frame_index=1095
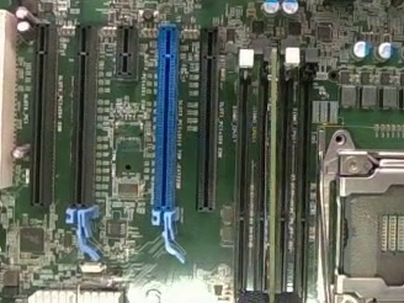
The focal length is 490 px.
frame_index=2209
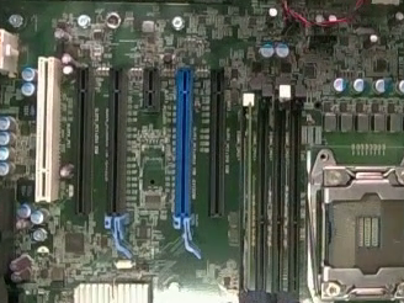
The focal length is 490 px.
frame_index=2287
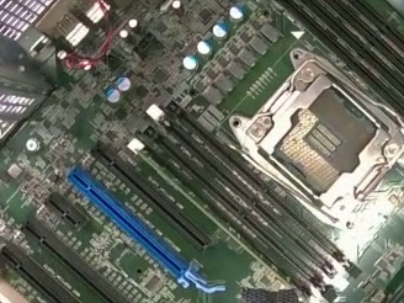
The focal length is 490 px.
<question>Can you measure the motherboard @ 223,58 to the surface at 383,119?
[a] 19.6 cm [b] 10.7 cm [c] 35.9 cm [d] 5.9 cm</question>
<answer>[b] 10.7 cm</answer>
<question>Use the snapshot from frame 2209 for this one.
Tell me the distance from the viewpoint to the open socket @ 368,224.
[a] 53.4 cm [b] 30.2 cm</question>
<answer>[b] 30.2 cm</answer>
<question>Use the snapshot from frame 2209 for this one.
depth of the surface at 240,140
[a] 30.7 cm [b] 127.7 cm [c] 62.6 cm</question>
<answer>[a] 30.7 cm</answer>
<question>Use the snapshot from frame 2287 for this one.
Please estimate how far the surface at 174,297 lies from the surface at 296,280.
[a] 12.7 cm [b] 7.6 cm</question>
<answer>[b] 7.6 cm</answer>
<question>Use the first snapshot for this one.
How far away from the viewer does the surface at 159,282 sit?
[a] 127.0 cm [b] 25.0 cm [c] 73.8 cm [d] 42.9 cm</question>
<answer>[b] 25.0 cm</answer>
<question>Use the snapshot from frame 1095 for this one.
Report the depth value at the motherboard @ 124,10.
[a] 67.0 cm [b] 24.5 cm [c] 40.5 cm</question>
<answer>[b] 24.5 cm</answer>
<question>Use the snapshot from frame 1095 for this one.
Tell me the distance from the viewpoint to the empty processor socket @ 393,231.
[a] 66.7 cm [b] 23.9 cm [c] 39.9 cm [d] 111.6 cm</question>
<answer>[b] 23.9 cm</answer>
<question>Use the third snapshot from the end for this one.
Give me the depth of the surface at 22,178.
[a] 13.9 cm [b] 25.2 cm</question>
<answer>[b] 25.2 cm</answer>
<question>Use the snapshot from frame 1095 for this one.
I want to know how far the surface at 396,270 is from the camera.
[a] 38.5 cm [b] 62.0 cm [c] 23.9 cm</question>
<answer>[c] 23.9 cm</answer>
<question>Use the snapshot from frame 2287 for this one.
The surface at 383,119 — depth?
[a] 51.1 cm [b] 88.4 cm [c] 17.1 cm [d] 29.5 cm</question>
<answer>[d] 29.5 cm</answer>
